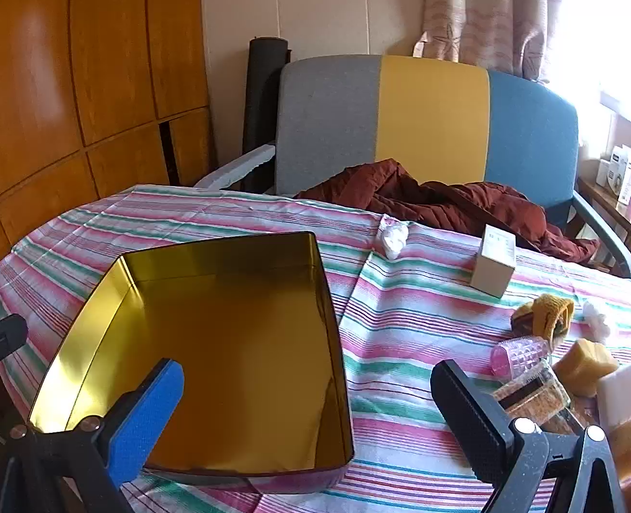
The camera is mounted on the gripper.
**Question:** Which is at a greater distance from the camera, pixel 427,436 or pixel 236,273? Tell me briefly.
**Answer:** Between pixel 427,436 and pixel 236,273, the greater distance from the camera belongs to pixel 236,273.

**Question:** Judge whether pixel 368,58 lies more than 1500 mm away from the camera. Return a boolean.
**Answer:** false

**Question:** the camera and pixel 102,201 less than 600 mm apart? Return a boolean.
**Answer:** false

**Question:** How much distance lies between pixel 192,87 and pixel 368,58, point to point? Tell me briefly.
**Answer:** The segment joining pixel 192,87 and pixel 368,58 has a length of 846 mm.

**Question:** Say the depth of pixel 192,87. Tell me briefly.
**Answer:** Pixel 192,87 has a depth from the camera of 1187 mm.

